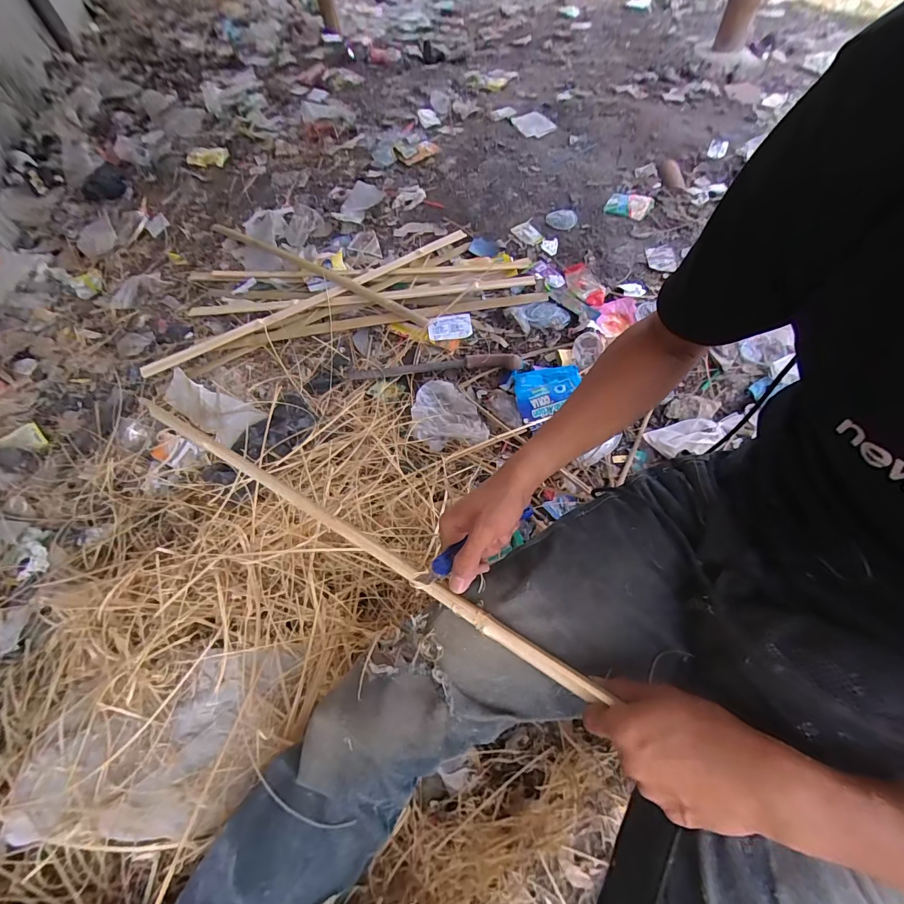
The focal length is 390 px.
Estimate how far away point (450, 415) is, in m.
0.828
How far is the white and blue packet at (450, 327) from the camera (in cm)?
98.3
